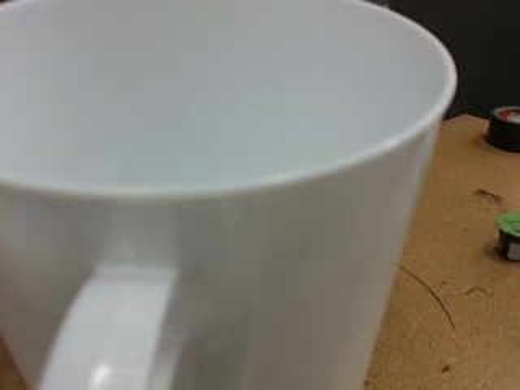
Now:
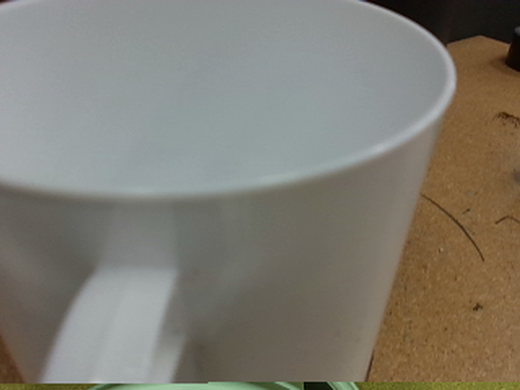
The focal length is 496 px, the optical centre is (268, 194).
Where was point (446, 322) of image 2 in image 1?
[419, 382]
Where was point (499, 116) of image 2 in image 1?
[476, 193]
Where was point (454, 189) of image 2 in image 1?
[433, 264]
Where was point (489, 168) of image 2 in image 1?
[464, 243]
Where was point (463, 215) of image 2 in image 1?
[439, 287]
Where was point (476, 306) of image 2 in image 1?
[445, 368]
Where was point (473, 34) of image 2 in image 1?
[458, 114]
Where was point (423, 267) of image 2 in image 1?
[403, 336]
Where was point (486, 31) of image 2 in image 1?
[470, 109]
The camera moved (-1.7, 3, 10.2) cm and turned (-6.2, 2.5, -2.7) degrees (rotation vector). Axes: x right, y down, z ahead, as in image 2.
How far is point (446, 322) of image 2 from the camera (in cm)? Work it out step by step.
In image 1: (419, 382)
Lens distortion: small
Corrected for the turn = (419, 382) rotated by (6.2, -2.5, 2.7) degrees = (384, 327)
Shift in x = 384 − 446 = -62 px
Pixels from centre = 384 − 268 = 116 px
Depth = (focal length × move right − pixels from centre × move ahead) ÷ shift = (496 × (-1.7) − 116 × 10.2) ÷ (-62) = (-843.2 − 1183.2) ÷ (-62) = -2026.4 ÷ (-62) = 32.7 cm
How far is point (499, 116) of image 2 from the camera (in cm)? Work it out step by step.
In image 1: (476, 193)
Lens distortion: small
Corrected for the turn = (476, 193) rotated by (6.2, -2.5, 2.7) degrees = (453, 149)
Shift in x = 453 − 499 = -46 px
Pixels from centre = 453 − 268 = 185 px
Depth = (focal length × move right − pixels from centre × move ahead) ÷ shift = (496 × (-1.7) − 185 × 10.2) ÷ (-46) = (-843.2 − 1887) ÷ (-46) = -2730.2 ÷ (-46) = 59.4 cm
